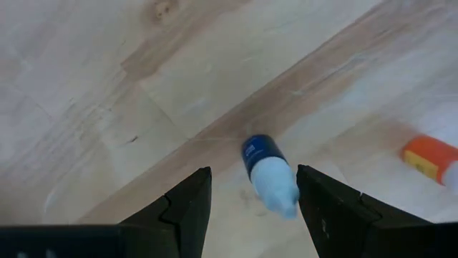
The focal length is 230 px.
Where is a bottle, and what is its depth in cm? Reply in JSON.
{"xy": [270, 175], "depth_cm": 9.9}
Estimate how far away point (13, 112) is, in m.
0.116
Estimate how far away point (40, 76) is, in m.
0.111
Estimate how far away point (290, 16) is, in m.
0.108
